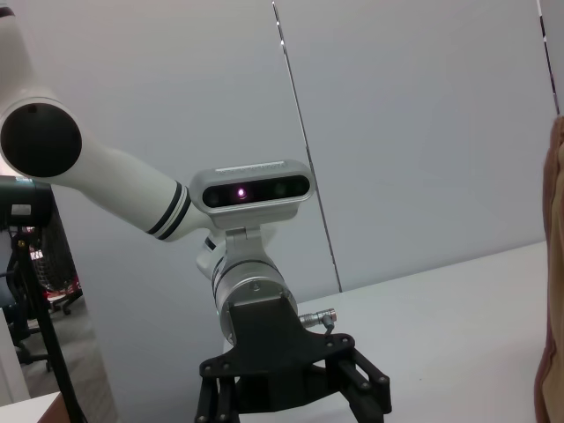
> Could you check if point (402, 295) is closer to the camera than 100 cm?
Yes.
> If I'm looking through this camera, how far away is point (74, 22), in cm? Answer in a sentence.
The camera sees point (74, 22) at a depth of 79.5 cm.
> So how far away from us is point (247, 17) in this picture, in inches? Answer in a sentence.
The distance between the lens and point (247, 17) is 31.3 in.
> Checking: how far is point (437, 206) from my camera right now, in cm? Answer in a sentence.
The range from the camera to point (437, 206) is 83.4 cm.
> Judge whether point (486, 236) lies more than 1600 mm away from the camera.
No.
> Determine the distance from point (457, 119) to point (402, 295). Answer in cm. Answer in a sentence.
Point (457, 119) and point (402, 295) are 28.3 cm apart.
